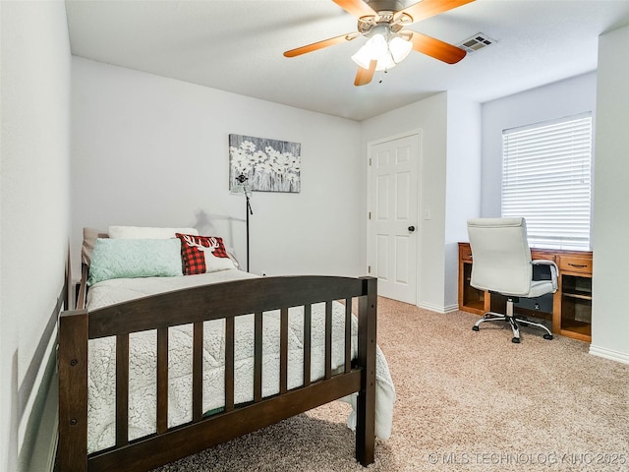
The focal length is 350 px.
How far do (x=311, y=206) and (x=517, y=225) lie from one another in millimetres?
2279

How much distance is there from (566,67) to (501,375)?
267 cm

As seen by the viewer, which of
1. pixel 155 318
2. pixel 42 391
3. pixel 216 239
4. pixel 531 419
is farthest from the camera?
pixel 216 239

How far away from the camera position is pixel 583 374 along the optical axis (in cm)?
224

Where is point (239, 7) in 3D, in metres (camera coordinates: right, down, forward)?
(-0.47, -1.43, 2.19)

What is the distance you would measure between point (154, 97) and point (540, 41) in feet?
10.6

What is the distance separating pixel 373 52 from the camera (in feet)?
6.69

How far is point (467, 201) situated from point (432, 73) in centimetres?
147

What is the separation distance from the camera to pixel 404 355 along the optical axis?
255 cm

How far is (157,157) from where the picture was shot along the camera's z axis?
3266mm

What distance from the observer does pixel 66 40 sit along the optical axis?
2387 mm

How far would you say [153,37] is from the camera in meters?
2.57

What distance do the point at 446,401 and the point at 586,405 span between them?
0.72 metres

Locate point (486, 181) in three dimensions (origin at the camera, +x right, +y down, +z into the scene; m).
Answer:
(1.97, -0.63, 4.01)

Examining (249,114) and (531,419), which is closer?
(531,419)

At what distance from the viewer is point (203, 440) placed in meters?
1.05

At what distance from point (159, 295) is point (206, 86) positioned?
3.10 metres

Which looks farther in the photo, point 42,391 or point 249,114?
point 249,114

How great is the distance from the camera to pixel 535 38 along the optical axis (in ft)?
8.35

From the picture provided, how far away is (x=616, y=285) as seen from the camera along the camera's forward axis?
8.07ft

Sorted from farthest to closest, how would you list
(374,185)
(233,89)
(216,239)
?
(374,185)
(233,89)
(216,239)

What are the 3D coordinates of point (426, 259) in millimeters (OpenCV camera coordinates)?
(1240, 257, 3885)

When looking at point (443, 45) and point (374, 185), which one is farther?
point (374, 185)
